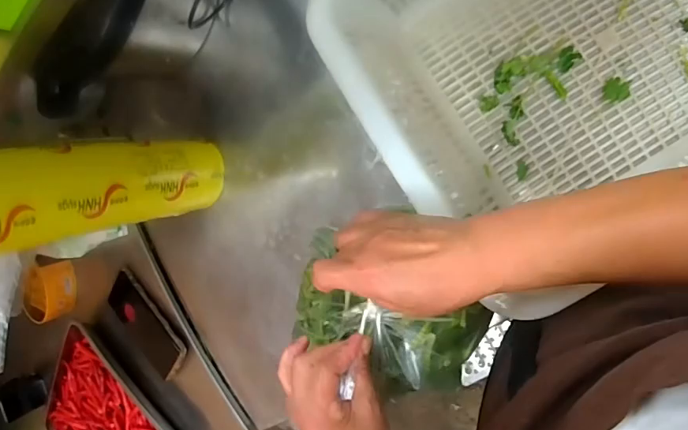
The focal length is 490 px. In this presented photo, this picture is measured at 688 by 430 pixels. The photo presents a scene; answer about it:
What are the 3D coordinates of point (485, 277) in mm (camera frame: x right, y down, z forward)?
(87, 39, 292)

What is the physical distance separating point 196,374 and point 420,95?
0.475 metres

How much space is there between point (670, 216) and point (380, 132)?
0.227m

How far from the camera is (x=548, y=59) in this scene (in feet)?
1.442

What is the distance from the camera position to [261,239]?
23.45 inches

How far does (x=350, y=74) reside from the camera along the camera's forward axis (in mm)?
388

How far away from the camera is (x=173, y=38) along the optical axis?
53.9 cm

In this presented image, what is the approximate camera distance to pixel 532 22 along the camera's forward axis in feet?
1.449

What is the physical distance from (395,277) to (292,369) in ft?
0.415

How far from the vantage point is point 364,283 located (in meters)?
0.330

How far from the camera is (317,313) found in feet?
1.462

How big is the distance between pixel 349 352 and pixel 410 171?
5.83 inches

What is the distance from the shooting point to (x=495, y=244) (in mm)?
287

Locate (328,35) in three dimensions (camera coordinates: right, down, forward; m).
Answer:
(-0.020, -0.150, 0.397)

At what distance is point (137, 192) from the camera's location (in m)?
0.468

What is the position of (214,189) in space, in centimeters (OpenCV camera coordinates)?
(-16.4, -3.2, 59.7)
